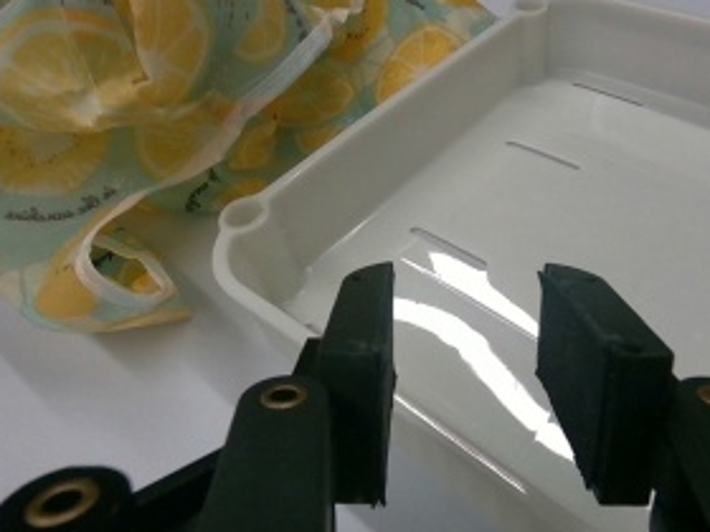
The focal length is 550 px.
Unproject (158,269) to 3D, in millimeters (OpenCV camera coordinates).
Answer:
(-68, 1, 203)

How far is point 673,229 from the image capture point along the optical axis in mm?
189

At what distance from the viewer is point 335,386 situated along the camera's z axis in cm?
7.5

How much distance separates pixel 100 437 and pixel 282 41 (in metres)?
0.153

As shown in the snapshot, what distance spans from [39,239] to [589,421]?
7.78 inches

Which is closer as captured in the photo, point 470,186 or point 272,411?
point 272,411

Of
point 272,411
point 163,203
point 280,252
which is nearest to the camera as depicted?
point 272,411

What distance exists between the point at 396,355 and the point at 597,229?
8.9 cm

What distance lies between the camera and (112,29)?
0.195 metres

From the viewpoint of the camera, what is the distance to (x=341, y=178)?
0.204m

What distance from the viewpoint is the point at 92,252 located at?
202 millimetres

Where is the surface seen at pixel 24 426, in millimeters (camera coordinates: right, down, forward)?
(-107, 53, 192)

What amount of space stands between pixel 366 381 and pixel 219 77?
0.559ft

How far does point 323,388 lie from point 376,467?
0.57 inches

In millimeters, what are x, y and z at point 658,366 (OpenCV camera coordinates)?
(39, 13, 67)

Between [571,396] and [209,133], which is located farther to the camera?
[209,133]

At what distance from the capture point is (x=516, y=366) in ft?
0.549

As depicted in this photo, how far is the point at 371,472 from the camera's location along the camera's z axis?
0.076m

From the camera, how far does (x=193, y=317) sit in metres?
0.208

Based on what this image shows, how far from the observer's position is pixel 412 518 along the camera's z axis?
145 mm

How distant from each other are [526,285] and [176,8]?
150 millimetres

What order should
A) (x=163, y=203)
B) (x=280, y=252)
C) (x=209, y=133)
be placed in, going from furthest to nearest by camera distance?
(x=163, y=203) → (x=209, y=133) → (x=280, y=252)
